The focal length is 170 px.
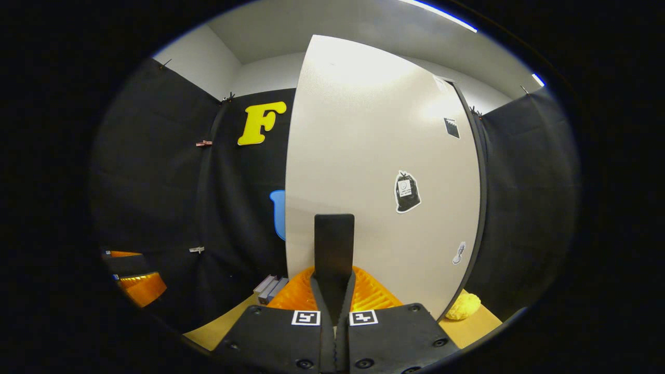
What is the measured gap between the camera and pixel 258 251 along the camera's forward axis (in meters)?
0.73

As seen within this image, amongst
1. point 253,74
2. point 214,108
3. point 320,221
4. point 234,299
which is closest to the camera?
point 320,221

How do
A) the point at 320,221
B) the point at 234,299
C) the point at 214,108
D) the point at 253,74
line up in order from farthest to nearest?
the point at 253,74 > the point at 214,108 > the point at 234,299 > the point at 320,221

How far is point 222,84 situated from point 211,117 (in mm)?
441

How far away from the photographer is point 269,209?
0.76 metres

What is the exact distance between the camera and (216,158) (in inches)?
31.90

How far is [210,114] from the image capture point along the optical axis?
32.05 inches

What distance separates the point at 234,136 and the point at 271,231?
68.3cm

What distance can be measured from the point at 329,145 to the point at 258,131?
846 mm

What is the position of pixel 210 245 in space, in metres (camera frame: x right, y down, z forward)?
(-0.720, 0.362, 0.722)

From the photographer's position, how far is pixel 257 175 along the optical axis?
78.7cm

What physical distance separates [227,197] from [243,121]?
54.1 centimetres

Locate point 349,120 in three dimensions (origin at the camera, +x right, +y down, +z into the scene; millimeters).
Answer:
(19, -97, 184)

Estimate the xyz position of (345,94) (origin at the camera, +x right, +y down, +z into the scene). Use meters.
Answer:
(0.015, -0.145, 0.184)

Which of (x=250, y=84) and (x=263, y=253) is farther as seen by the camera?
(x=250, y=84)

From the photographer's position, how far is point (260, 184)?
2.555 feet

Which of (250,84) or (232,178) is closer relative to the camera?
(232,178)

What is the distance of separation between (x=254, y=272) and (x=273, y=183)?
0.56 m

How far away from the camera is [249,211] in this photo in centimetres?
76.0

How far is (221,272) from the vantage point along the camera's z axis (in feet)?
2.31

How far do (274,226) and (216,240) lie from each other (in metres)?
0.40

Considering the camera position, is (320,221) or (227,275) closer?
(320,221)

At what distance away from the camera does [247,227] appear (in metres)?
0.75
